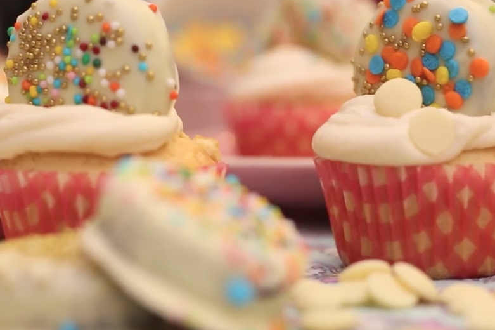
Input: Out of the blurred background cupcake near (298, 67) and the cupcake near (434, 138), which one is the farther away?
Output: the blurred background cupcake
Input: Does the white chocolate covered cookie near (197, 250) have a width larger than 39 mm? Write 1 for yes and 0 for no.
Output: 1
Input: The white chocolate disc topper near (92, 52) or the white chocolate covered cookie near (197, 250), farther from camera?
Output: the white chocolate disc topper
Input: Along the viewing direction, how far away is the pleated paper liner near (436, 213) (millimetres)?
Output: 389 mm
